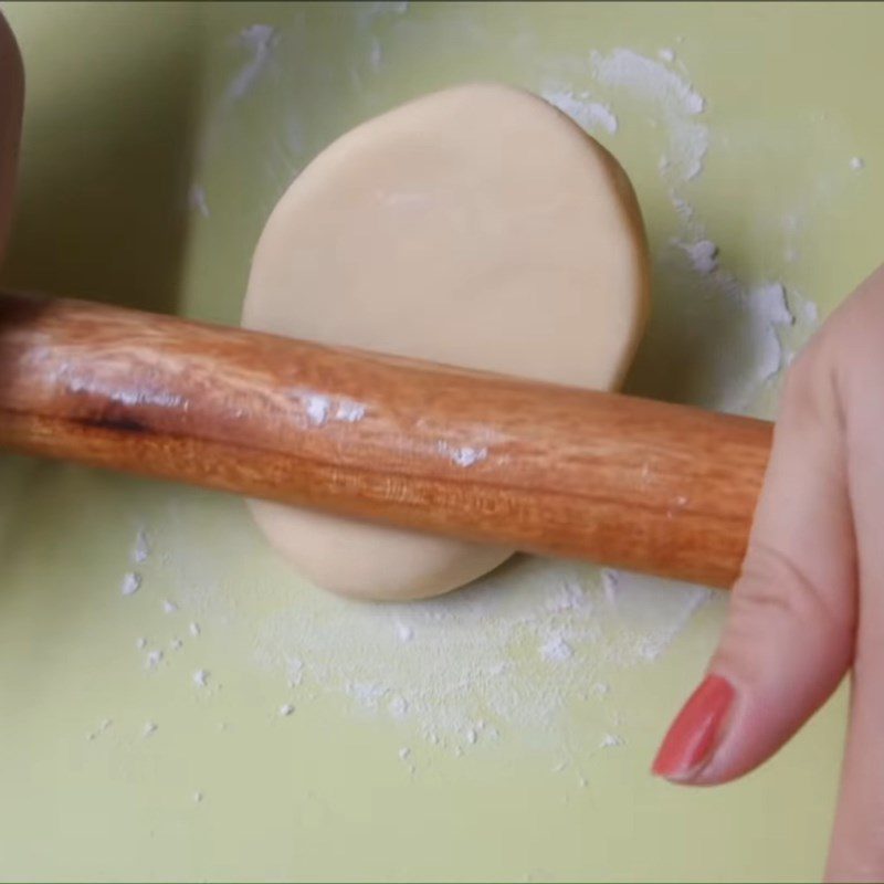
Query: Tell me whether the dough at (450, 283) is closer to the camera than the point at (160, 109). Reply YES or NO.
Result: YES
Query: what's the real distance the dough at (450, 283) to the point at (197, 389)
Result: About 5.1 centimeters
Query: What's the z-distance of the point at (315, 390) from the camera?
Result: About 26.4 centimeters
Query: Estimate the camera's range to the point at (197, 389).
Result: About 26.6 centimeters
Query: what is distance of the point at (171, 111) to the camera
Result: About 33.9 centimeters
